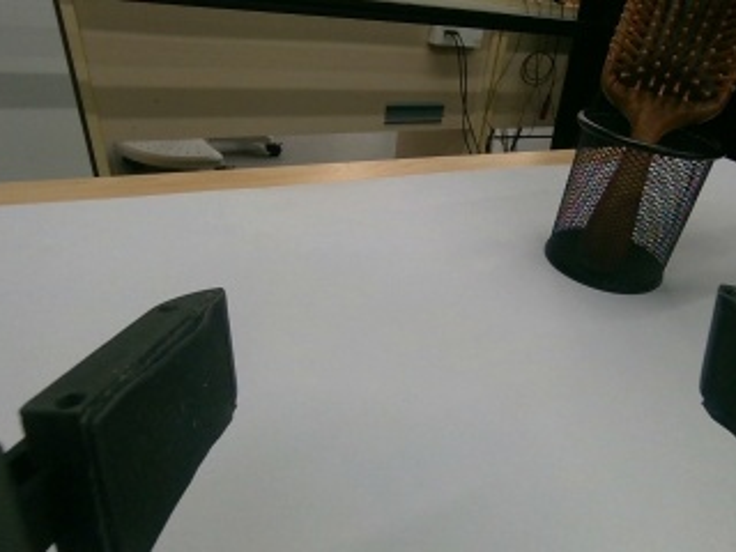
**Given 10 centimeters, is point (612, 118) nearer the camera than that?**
No

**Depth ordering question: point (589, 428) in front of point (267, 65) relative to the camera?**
Yes

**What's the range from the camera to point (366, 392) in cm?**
Approximately 22.6 centimeters

